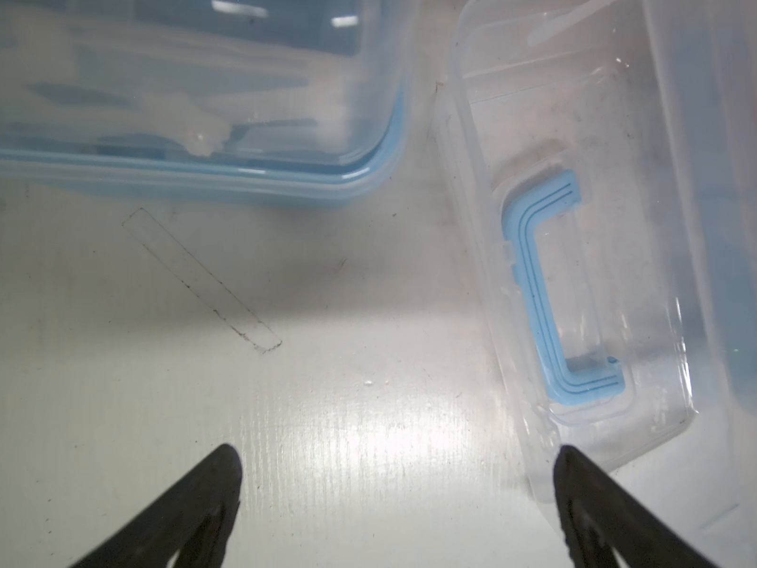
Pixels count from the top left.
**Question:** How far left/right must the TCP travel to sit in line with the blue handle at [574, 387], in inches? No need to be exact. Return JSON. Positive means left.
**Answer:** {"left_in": -5}

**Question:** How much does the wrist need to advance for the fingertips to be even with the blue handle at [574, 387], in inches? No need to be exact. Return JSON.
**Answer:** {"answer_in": 4}

